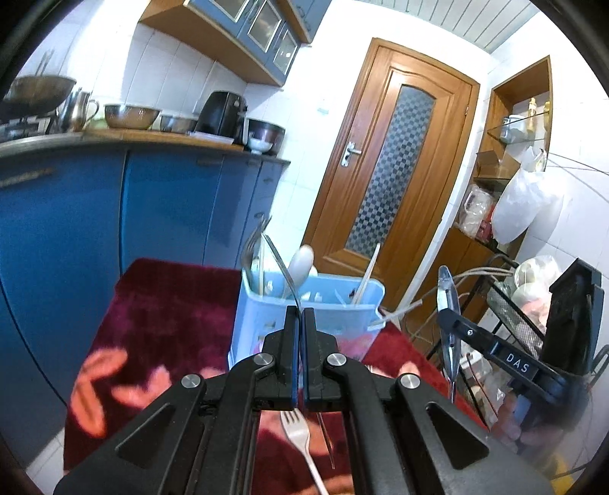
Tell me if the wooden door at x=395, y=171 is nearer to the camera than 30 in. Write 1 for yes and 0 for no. 0
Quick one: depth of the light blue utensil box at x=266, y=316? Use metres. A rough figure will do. approx. 0.22 m
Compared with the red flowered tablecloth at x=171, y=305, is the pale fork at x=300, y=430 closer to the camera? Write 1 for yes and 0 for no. 1
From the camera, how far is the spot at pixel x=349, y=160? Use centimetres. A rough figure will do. approx. 149 cm
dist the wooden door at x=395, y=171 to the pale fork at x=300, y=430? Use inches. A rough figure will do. approx. 63 in
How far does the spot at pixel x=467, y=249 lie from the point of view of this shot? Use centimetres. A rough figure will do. approx. 103 cm
